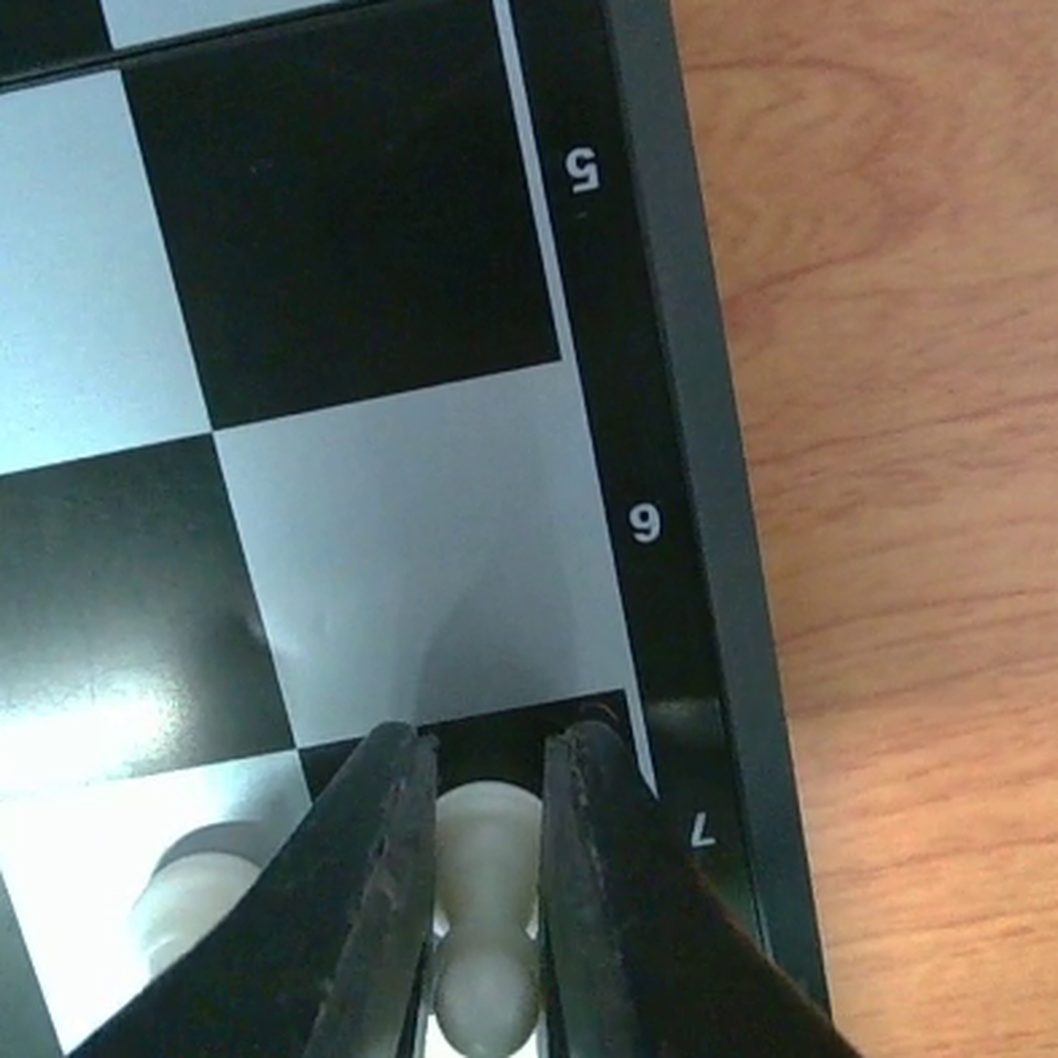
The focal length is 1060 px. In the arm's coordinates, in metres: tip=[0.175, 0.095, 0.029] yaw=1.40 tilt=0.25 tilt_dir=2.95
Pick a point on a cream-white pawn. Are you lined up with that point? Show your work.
Cream-white pawn: pixel (491, 819)
Where the gripper would land: (500, 786)
Offset right in the picture ≈ 0.000 m
Offset up in the picture ≈ -0.003 m
Picture right, in the arm's axes = (cos(yaw), sin(yaw)) = (cos(1.40), sin(1.40)) = (0.170, 0.985)
Picture up, in the arm's axes = (-sin(yaw), cos(yaw)) = (-0.985, 0.170)
Move = offset right × picture right + offset up × picture up = 0.000 × (0.170, 0.985) + (-0.003) × (-0.985, 0.170) = (0.003, -0.001) m
Goal = tip + move = (0.175, 0.095) + (0.003, -0.001) = (0.178, 0.094) m
Length of the move = √(0.003² + (-0.001)²) = 0.003 m
Lined up (within 0.02 m)? 0.003 < 0.02, so yes
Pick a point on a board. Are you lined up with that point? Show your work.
Board: pixel (179, 354)
Where the gripper would land: (500, 786)
Offset right in the picture ≈ -0.028 m
Offset up in the picture ≈ 0.039 m
Picture right, in the arm's axes = (cos(yaw), sin(yaw)) = (cos(1.40), sin(1.40)) = (0.170, 0.985)
Picture up, in the arm's axes = (-sin(yaw), cos(yaw)) = (-0.985, 0.170)
Move = offset right × picture right + offset up × picture up = -0.028 × (0.170, 0.985) + 0.039 × (-0.985, 0.170) = (-0.043, -0.021) m
Goal = tip + move = (0.175, 0.095) + (-0.043, -0.021) = (0.132, 0.074) m
Length of the move = √((-0.043)² + (-0.021)²) = 0.048 m
Lined up (within 0.02 m)? 0.048 ≥ 0.02, so no
